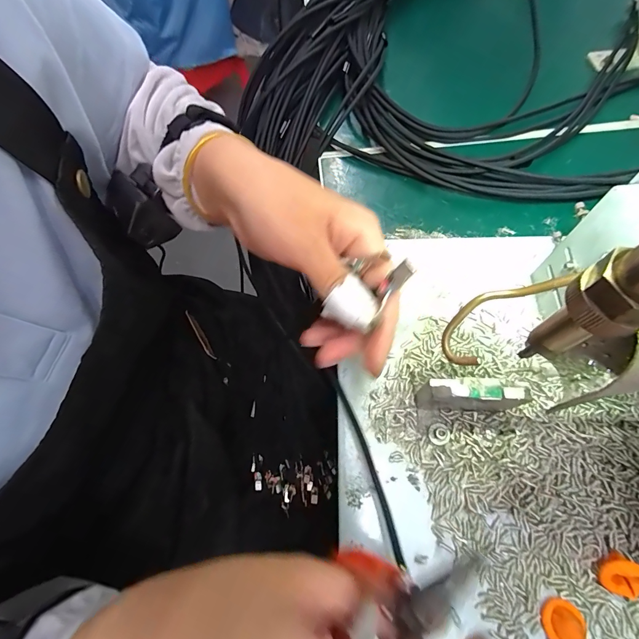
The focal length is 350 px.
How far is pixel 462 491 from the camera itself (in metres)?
0.196

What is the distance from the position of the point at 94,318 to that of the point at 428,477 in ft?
0.700

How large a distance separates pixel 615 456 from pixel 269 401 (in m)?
0.325

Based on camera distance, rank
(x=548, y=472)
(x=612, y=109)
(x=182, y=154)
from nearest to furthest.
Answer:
(x=548, y=472) < (x=182, y=154) < (x=612, y=109)

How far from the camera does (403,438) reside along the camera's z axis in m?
0.207

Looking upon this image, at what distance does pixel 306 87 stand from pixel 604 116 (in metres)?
0.273

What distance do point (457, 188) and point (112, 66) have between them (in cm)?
25.9

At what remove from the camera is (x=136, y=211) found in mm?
221

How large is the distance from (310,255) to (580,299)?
112 mm

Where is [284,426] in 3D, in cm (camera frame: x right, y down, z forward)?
(-4.2, 12.9, 42.4)

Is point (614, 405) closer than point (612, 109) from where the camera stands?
Yes

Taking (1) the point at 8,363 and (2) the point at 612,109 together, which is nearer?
(1) the point at 8,363

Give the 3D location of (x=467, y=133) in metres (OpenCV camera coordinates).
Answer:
(0.130, -0.163, 0.310)

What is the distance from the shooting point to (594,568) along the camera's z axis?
17.8 centimetres

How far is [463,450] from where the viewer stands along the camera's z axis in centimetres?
20.2

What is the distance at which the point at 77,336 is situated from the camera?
0.665 feet

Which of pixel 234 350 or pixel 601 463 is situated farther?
pixel 234 350

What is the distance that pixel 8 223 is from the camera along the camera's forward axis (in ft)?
0.548

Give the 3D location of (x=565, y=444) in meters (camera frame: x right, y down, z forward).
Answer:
(0.139, 0.071, 0.199)

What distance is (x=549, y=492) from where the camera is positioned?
191 mm

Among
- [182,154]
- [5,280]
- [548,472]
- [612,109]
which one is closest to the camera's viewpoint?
[5,280]

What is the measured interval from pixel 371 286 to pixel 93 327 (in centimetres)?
16.3

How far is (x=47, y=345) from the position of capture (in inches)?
7.61
